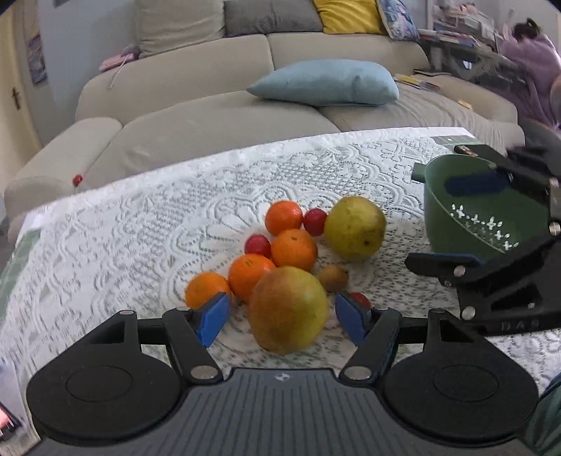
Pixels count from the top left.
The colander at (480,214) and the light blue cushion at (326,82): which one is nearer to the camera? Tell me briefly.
The colander is nearer the lens.
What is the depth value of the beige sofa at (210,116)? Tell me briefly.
68.0 cm from the camera.
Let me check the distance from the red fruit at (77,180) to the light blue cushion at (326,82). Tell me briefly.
Close to 76.3 cm.
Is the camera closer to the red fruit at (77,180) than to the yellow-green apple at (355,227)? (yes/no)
No.
